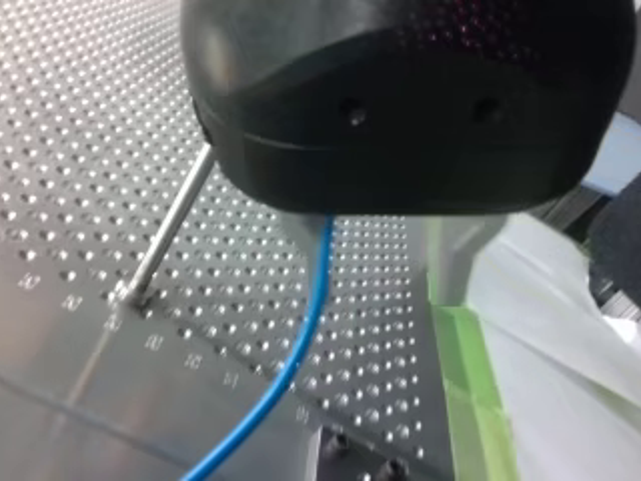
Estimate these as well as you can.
Question: i need the depth for the spot at pixel (573, 297)
Answer: ~0.773 meters

Question: the depth at the spot at pixel (169, 229)?
Answer: ~0.281 meters

Question: is the camera less than 0.1 meters away from the spot at pixel (91, 375)
(Y/N)
Answer: N

Question: Who is nearer to the camera, the spot at pixel (135, 295) or the spot at pixel (487, 361)?
Answer: The spot at pixel (135, 295)

Question: does the camera sit more than 0.2 meters from the spot at pixel (259, 255)
(Y/N)
Answer: Y

Question: How far away does the spot at pixel (299, 263) sit from the point where this was shot?
Answer: ~0.412 meters

